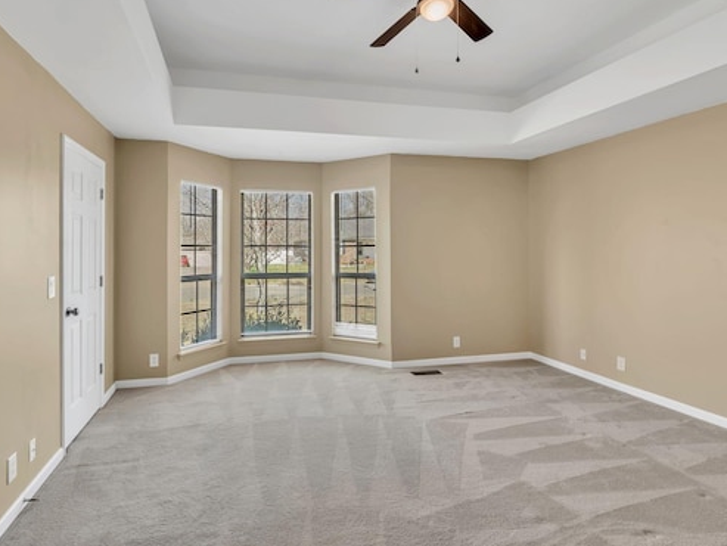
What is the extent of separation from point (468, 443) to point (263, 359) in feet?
9.37

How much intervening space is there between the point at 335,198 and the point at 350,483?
3.59m

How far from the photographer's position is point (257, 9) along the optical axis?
287cm

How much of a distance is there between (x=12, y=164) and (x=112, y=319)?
2287mm

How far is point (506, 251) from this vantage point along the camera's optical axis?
565 centimetres

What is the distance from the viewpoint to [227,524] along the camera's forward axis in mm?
2221

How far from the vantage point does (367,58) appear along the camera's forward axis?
3675 mm

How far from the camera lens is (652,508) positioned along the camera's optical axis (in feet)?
8.33

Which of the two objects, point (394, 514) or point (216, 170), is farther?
point (216, 170)

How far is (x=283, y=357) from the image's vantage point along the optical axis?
5.43 m

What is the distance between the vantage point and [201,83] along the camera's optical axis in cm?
378

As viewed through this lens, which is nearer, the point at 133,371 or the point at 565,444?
the point at 565,444

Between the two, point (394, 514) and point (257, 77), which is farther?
point (257, 77)

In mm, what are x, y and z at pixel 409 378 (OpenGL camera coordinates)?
(468, -1118, -4829)

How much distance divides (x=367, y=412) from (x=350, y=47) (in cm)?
299

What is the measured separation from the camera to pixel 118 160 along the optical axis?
417 centimetres

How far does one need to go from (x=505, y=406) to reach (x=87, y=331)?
3.58m

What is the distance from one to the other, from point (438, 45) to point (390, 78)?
0.75 m

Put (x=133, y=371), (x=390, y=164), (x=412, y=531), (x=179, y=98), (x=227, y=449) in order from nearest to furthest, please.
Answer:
(x=412, y=531) → (x=227, y=449) → (x=179, y=98) → (x=133, y=371) → (x=390, y=164)

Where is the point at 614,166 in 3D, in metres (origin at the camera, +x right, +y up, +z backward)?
(2.44, 1.06, -4.56)

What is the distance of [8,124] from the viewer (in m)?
2.09

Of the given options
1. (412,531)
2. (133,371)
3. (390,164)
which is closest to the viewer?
(412,531)

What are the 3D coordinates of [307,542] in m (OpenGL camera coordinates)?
(-0.27, -1.27, -2.12)
